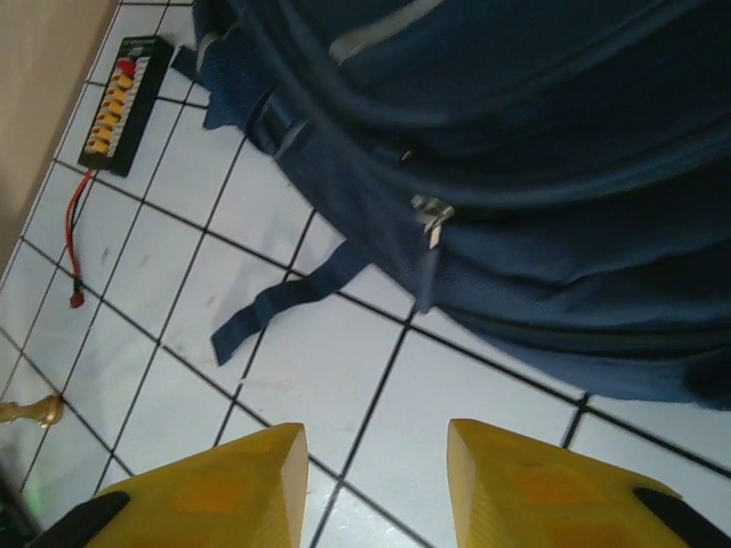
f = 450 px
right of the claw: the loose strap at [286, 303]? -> Nope.
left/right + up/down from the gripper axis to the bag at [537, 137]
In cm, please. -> To center the bag at [537, 137] on the tool axis, the gripper moves 4.7 cm to the right and 5.1 cm up.
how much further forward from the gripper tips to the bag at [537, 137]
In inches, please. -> Roughly 2.6 in.
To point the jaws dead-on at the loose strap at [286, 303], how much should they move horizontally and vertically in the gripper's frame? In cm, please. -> It's 5.5 cm to the left and 7.6 cm down in the gripper's frame.
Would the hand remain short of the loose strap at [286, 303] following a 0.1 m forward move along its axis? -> Yep.
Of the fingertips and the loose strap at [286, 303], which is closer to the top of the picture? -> The loose strap at [286, 303] is nearer the top of the picture than the fingertips.
